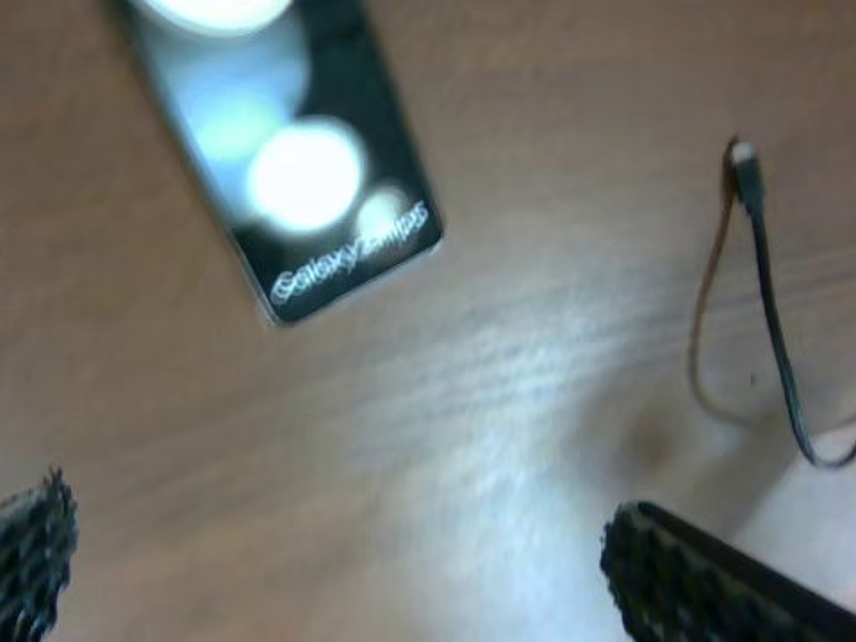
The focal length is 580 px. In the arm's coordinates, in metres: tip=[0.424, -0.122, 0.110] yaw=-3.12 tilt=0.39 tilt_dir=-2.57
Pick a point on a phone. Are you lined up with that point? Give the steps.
Phone: at (266, 72)
Going straight down, the gripper lands at: (234, 329)
Error right in the picture ≈ 0.013 m
Error up in the picture ≈ 0.088 m
Picture right, in the arm's axes = (cos(yaw), sin(yaw)) = (cos(-3.12), sin(-3.12)) = (-1.000, -0.022)
Picture up, in the arm's axes = (-sin(yaw), cos(yaw)) = (0.022, -1.000)
Move = error right · picture right + error up · picture up = 0.013 · (-1.000, -0.022) + 0.088 · (0.022, -1.000) = (-0.011, -0.088) m
New position = tip + move = (0.424, -0.122) + (-0.011, -0.088) = (0.413, -0.210) m
Distance to move = √((-0.011)² + (-0.088)²) = 0.089 m
Lined up (within 0.02 m)? 0.089 ≥ 0.02, so no
